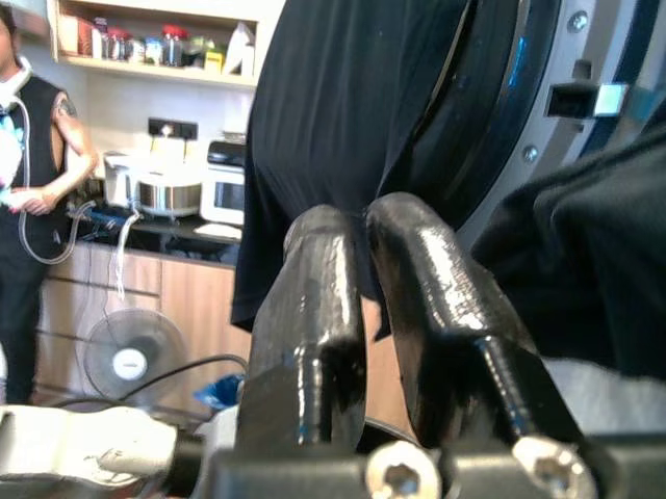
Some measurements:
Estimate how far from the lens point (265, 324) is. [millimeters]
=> 67 mm
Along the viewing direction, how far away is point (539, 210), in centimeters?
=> 14.4 cm
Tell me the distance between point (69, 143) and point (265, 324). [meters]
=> 1.647 m
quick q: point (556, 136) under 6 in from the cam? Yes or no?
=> no
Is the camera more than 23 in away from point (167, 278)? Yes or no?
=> yes
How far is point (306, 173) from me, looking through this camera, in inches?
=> 15.5 in
